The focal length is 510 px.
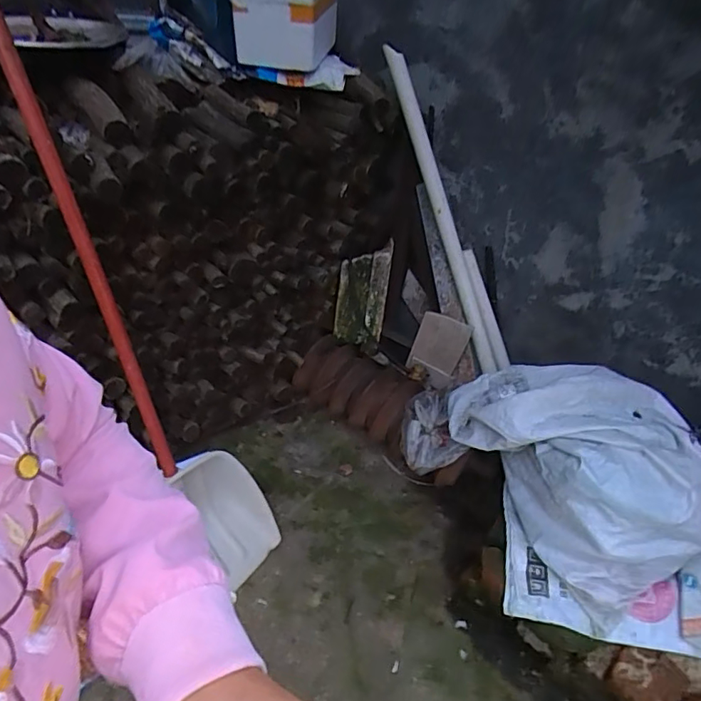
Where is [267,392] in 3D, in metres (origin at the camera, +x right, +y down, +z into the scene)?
(-0.307, 0.154, 1.889)

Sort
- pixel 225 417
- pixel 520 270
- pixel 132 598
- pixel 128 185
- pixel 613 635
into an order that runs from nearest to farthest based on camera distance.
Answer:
pixel 132 598
pixel 128 185
pixel 613 635
pixel 520 270
pixel 225 417

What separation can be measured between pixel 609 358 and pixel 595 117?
69.6 centimetres

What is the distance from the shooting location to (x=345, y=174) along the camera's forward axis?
148.8 cm

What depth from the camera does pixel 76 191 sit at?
1.01 metres

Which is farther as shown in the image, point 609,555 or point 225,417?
point 225,417

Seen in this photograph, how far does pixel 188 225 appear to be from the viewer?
125.6 centimetres

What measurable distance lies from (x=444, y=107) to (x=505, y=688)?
1549 mm

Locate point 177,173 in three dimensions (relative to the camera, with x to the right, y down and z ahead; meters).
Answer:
(-0.385, -0.393, 1.132)

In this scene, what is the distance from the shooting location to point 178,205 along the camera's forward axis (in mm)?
1195

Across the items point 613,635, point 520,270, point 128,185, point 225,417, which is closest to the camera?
point 128,185

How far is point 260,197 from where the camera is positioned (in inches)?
53.30

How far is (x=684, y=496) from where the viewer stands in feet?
3.46

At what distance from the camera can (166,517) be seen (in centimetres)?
32.3

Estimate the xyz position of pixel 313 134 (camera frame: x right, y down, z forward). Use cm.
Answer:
(-9.6, -56.3, 132.8)

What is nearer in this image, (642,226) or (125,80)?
(125,80)

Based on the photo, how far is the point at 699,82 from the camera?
1.00 m

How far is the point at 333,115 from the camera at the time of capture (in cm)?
133.0

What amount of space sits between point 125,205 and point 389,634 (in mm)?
1271

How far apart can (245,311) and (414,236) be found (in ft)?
1.98

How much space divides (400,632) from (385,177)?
51.44 inches

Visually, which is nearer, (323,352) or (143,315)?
(143,315)

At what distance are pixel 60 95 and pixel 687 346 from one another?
5.383ft
